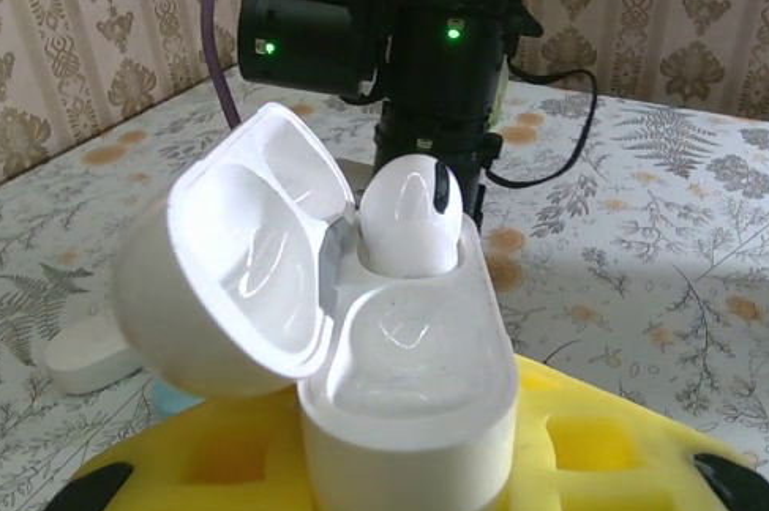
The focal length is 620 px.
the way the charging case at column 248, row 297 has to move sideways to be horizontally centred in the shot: right.
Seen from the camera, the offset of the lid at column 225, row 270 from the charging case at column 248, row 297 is 2 mm to the left, 3 mm up and 1 mm back.
